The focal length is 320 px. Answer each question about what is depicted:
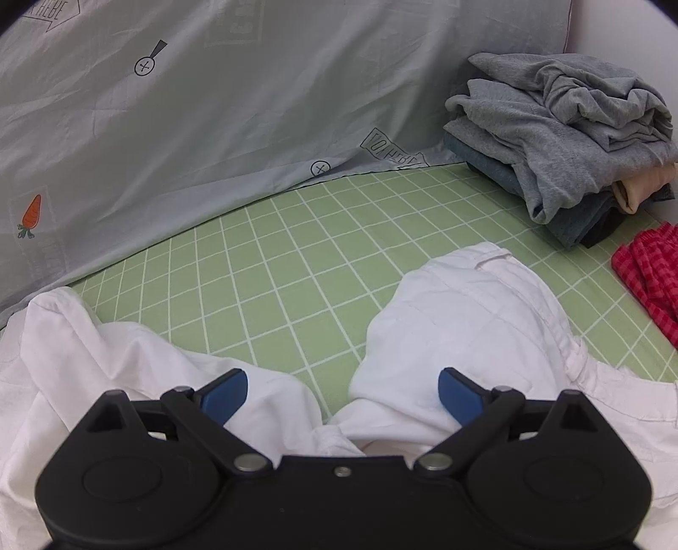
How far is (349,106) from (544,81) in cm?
26.5

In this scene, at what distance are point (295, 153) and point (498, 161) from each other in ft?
0.912

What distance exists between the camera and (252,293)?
0.980 feet

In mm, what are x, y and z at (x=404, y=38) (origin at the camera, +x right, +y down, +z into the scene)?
(79, -347, 319)

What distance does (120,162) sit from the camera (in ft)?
1.038

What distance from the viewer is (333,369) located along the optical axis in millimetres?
236

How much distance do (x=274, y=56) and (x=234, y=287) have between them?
0.303 metres

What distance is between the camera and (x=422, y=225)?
35.1 centimetres

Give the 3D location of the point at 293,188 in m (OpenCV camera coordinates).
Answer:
(-0.077, -0.152, 0.435)

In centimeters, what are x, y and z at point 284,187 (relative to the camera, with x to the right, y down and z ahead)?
(-8.8, -15.3, 42.9)

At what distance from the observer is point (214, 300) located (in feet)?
0.974

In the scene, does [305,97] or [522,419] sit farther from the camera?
[305,97]

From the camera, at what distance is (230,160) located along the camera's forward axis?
1.292 feet

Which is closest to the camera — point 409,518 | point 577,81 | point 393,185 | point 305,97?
point 409,518

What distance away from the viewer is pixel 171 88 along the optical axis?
28.8 centimetres

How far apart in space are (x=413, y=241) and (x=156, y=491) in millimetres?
325

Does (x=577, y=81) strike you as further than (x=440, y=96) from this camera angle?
No

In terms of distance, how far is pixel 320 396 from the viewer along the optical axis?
221 millimetres

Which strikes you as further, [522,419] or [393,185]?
[393,185]

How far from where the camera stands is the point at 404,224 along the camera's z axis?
356 millimetres

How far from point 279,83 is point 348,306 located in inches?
12.23

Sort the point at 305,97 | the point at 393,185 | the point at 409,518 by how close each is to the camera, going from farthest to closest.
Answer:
the point at 393,185
the point at 305,97
the point at 409,518

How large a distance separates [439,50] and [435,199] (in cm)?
22.6
